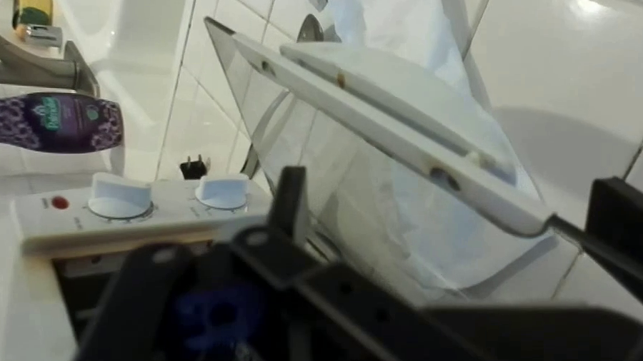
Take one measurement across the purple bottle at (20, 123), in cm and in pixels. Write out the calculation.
Actual span: about 7.3 cm
Edge pixels: (20, 95), (20, 146)
Apparent span = 146 - 95 = 51 px
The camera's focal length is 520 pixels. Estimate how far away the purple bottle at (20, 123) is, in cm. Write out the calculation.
Depth = focal length * actual span / apparent span = 520 * 7.3 / 51 = 74.4 cm
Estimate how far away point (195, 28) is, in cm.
61.4
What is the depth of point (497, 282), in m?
0.292
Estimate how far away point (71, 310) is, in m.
0.303
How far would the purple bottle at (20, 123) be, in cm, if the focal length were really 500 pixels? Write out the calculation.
Depth = focal length * actual span / apparent span = 500 * 7.3 / 51 = 71.6 cm
